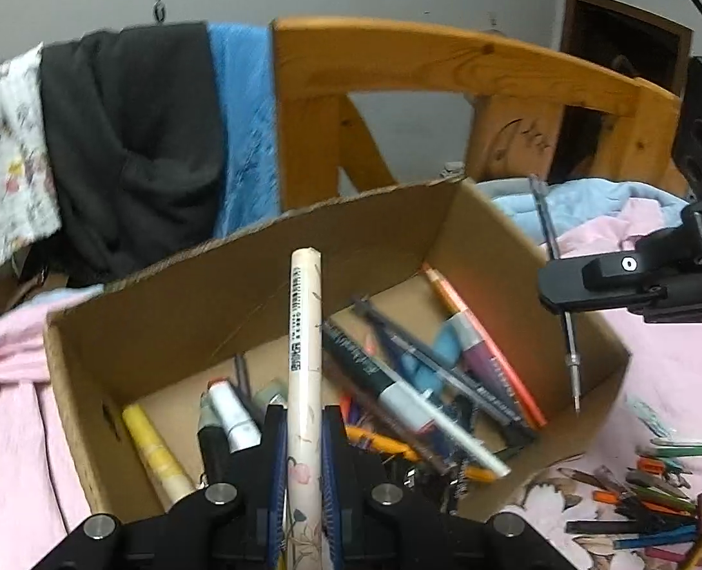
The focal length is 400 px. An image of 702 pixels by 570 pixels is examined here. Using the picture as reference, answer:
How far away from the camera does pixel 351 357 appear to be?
254 millimetres

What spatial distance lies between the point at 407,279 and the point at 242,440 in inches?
7.97

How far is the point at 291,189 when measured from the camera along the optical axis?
28.8 centimetres

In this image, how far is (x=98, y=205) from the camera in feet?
1.692

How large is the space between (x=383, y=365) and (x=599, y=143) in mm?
473

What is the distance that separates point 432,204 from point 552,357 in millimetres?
140

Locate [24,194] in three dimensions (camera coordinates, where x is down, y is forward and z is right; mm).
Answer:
(-153, 444, -495)

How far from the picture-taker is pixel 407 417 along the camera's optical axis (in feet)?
0.724

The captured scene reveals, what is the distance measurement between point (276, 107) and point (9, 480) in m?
0.328

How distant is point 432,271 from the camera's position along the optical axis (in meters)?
0.322

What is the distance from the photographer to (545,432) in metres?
0.243

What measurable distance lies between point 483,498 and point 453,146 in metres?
2.379

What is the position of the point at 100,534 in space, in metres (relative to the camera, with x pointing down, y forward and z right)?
(0.048, 0.054, -0.047)

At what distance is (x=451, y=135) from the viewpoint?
221.9cm

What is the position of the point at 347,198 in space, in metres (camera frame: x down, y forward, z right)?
(-0.051, 0.230, -0.001)

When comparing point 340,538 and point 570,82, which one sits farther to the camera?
point 570,82

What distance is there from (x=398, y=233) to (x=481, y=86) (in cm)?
15.5

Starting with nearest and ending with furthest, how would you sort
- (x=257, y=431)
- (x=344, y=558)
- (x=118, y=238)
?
(x=344, y=558)
(x=257, y=431)
(x=118, y=238)

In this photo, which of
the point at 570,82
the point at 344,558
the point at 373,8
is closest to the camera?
the point at 344,558

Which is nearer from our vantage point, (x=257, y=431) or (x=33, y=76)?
(x=257, y=431)

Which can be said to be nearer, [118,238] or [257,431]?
[257,431]

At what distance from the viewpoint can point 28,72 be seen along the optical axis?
371 millimetres

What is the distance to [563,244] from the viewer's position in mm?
380
